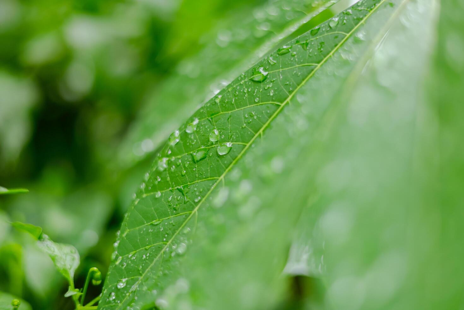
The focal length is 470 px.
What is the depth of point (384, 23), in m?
0.119
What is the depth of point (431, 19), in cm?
11.3
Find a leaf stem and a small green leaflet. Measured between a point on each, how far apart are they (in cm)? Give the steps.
Leaf stem: at (86, 283), depth ≈ 13.1 cm
Small green leaflet: at (54, 251), depth ≈ 13.1 cm
Difference in the image plane ≈ 1.3 cm
Depth difference = 13.1 - 13.1 = 0.0 cm
Total distance = sqrt(difference in the image plane^2 + depth difference^2) = sqrt(1.3^2 + 0.0^2) = 1.3 cm
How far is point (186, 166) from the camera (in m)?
0.119
